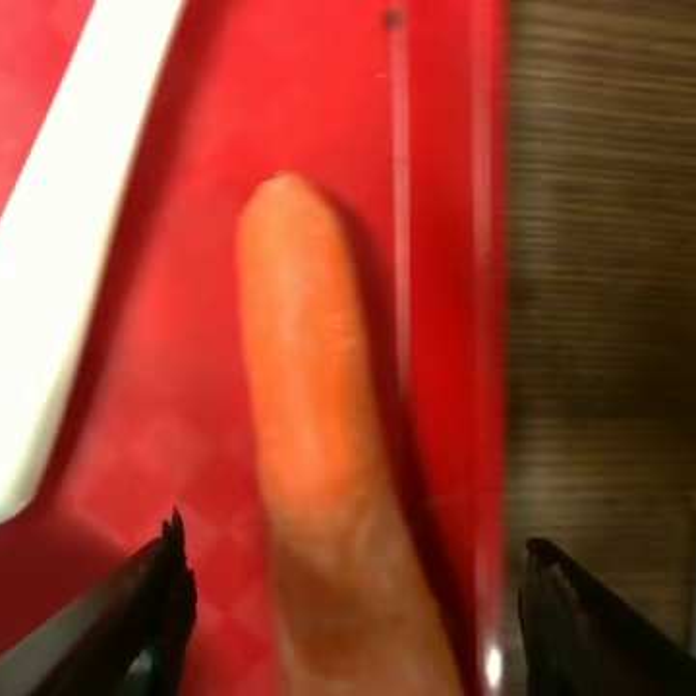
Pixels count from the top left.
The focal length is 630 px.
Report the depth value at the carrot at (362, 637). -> 10 cm
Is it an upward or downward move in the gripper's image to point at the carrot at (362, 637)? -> Down
